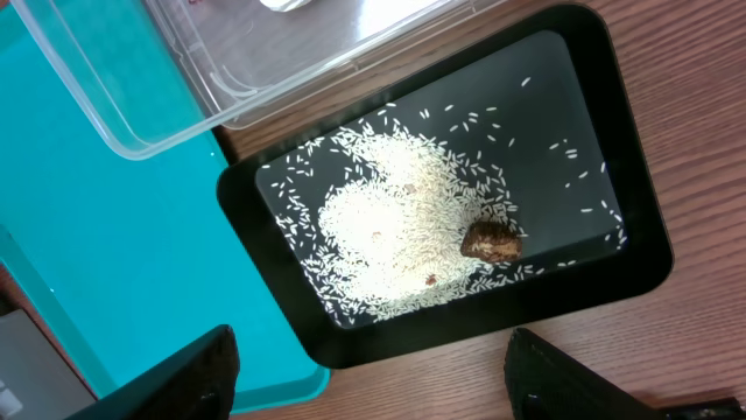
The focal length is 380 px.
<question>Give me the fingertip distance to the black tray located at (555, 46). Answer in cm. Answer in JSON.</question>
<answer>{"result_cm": 23.0}</answer>
